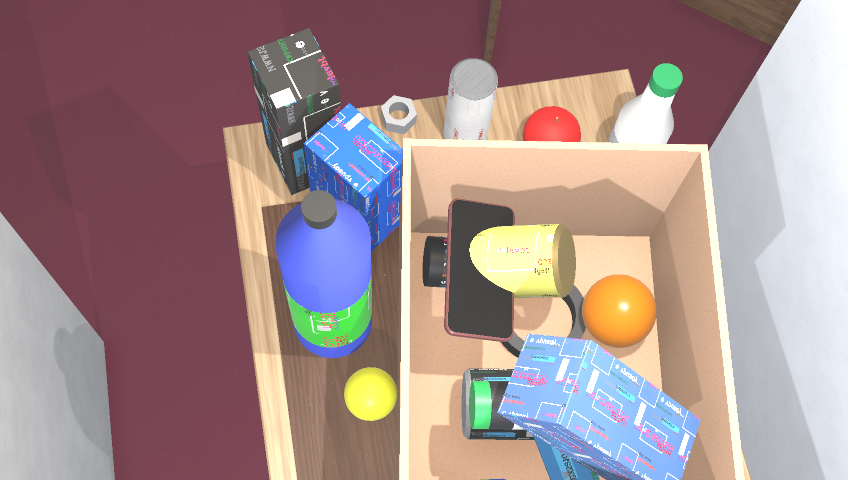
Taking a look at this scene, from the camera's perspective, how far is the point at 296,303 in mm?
1053

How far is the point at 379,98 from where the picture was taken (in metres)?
2.162

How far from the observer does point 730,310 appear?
1.678 meters

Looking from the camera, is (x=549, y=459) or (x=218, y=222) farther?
(x=218, y=222)

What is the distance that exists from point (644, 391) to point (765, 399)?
28.15 inches

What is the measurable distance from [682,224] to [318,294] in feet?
1.283

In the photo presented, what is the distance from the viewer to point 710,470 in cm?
100.9

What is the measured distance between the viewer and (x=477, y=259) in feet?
3.551

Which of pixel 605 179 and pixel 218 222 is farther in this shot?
pixel 218 222

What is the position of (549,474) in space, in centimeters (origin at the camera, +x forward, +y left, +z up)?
(106.9, -12.5, -23.3)

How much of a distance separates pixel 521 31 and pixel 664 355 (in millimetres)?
1195

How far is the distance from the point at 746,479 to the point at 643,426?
0.267 m

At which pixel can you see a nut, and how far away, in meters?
[402, 106], 1.306 meters

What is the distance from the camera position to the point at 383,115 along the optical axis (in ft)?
4.238

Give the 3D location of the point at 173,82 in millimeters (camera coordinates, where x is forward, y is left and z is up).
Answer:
(2158, 502, 315)

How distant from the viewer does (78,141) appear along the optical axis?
209.9 cm

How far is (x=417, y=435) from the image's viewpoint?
3.801 ft

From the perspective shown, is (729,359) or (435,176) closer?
(729,359)
